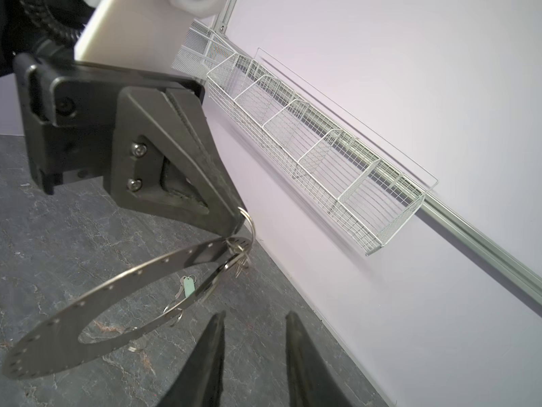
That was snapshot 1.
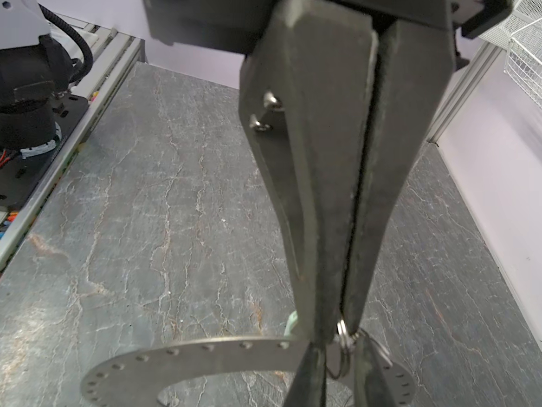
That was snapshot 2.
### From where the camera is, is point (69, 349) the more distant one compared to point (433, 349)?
no

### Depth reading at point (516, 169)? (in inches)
21.2

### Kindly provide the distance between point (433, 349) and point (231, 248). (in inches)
12.0

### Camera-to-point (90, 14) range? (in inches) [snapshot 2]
26.3

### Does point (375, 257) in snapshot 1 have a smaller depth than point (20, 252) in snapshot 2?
no

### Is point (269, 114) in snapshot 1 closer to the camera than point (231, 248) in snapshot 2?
no

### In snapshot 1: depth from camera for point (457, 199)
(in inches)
18.6

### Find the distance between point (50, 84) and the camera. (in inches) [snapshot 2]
15.4

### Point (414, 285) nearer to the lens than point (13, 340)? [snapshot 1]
no

